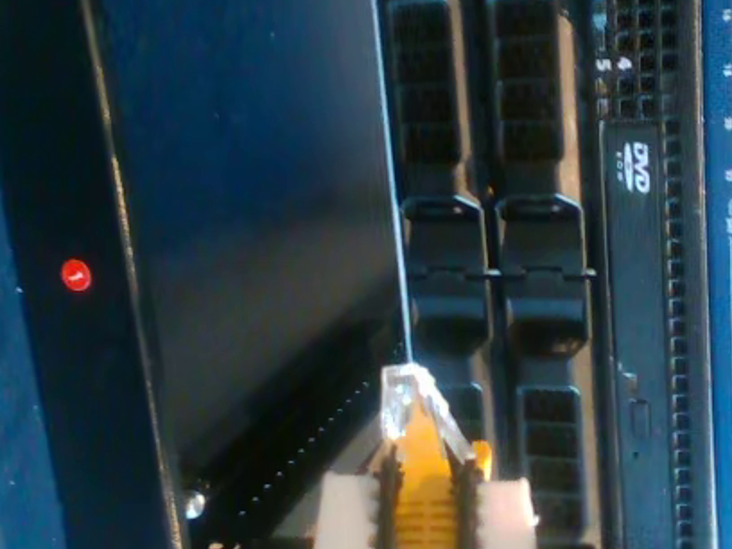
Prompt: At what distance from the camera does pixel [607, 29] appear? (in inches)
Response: 10.9 inches

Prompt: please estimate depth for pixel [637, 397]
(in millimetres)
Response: 303 millimetres

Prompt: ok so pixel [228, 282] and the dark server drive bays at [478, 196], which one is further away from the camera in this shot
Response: Pixel [228, 282]

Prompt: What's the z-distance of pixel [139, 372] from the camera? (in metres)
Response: 0.367 metres

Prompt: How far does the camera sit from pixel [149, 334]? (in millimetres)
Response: 368 millimetres

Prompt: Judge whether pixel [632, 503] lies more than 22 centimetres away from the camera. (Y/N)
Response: Y

